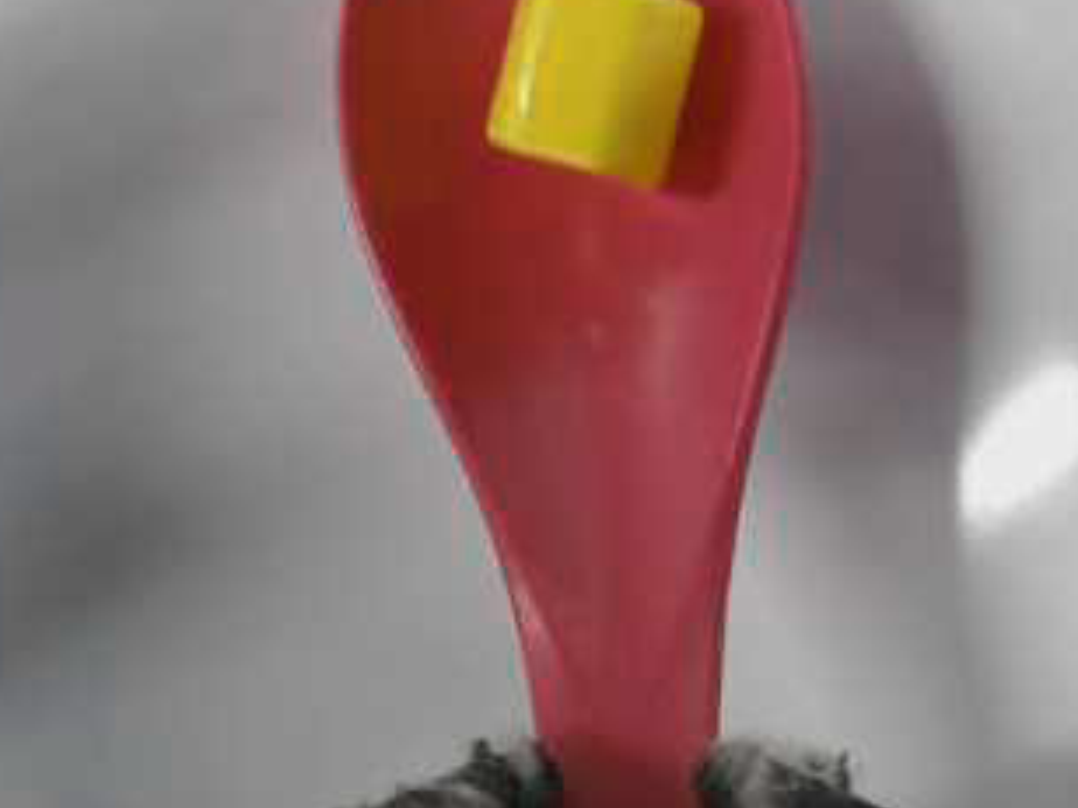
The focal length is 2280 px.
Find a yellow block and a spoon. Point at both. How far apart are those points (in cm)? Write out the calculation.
Yellow block: pixel (600, 47), depth ≈ 16.7 cm
Spoon: pixel (593, 320), depth ≈ 17.3 cm
Offset across the image ≈ 1.9 cm
Depth offset = 17.3 - 16.7 = 0.6 cm
Total distance = √(offset across the image² + depth offset²) = √(1.9² + 0.6²) = 2.0 cm
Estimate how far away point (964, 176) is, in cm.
19.5
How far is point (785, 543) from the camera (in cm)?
20.8
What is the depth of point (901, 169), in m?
0.195
